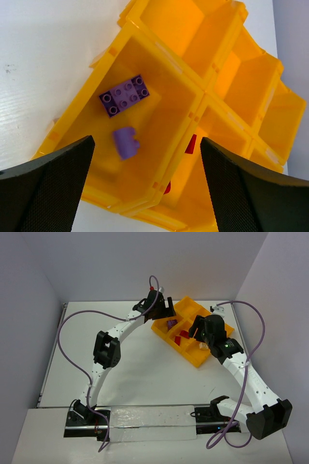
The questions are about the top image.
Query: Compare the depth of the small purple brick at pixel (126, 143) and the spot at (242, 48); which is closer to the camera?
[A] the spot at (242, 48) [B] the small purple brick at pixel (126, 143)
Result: B
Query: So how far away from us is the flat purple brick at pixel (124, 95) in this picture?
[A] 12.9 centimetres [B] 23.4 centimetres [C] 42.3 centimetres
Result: B
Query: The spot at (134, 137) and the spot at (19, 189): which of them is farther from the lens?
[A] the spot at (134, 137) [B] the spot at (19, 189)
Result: A
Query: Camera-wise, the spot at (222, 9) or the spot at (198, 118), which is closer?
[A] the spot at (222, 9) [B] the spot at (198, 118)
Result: B
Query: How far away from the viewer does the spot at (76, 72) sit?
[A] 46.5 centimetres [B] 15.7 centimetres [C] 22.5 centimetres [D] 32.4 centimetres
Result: C
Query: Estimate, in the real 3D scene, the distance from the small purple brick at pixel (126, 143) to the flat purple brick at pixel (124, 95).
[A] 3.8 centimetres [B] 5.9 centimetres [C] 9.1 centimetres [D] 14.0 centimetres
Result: B
